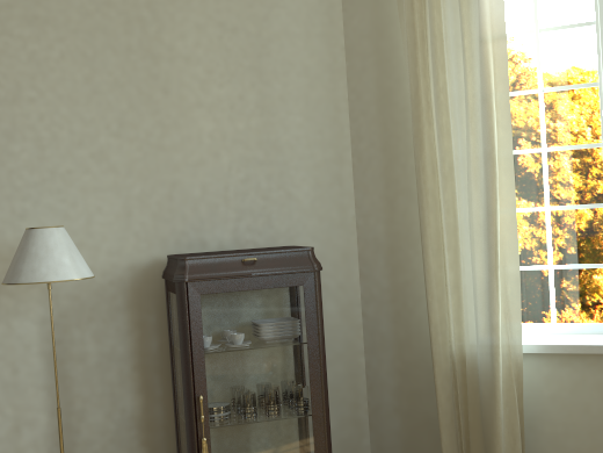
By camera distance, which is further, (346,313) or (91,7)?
(346,313)

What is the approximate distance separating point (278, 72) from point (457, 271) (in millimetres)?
1320

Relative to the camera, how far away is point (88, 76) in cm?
488

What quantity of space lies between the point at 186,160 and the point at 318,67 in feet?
2.67

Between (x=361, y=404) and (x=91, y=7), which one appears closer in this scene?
(x=91, y=7)

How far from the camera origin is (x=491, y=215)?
4.57m

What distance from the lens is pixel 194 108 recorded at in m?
5.00

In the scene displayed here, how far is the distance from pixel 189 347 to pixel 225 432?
1.33 feet

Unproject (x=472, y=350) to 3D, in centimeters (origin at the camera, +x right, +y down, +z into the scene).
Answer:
(80, 58, 475)

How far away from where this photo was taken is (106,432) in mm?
4893

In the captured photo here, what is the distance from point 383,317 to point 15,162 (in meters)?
1.92

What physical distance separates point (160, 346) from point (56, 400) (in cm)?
54

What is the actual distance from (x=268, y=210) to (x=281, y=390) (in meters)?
0.98

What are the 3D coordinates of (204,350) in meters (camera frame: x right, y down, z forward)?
(-0.42, 0.53, 4.46)

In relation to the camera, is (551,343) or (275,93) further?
(275,93)

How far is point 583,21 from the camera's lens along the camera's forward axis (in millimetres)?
4902

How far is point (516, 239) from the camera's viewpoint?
4613 millimetres

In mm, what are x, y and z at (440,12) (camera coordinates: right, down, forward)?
(645, -994, 4781)

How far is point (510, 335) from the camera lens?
4647mm

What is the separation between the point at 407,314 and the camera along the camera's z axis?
200 inches

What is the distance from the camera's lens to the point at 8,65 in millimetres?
4786
